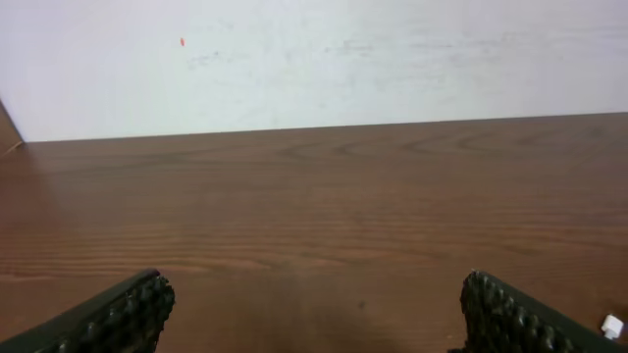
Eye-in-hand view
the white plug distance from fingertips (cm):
29.2
